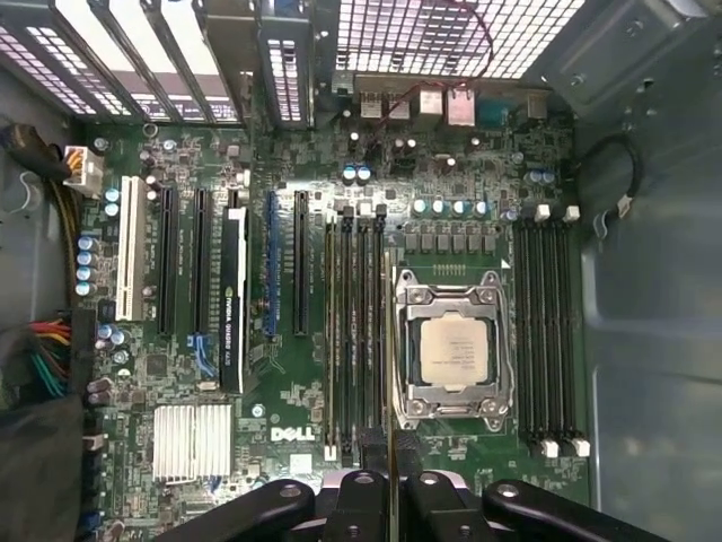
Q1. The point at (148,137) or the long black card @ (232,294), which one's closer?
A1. long black card @ (232,294)

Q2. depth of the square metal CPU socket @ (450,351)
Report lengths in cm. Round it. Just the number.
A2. 28

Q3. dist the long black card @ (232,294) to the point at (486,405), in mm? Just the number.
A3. 173

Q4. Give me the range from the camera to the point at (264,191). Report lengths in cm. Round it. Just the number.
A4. 24

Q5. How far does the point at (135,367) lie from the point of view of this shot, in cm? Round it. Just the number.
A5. 27

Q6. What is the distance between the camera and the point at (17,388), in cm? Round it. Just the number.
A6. 21

